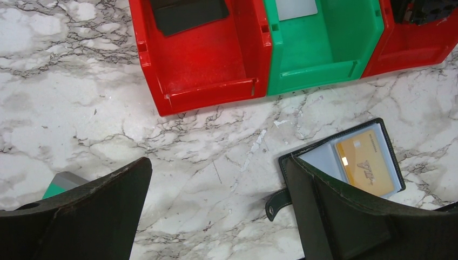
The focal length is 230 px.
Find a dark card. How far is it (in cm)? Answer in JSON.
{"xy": [186, 13], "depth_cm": 28.2}
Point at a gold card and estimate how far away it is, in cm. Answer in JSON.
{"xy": [365, 162], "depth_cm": 30.0}
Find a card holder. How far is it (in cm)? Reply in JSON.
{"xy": [318, 156], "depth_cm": 29.2}
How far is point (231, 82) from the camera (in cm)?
24.3
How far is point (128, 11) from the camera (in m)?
0.276
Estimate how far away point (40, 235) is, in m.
0.061
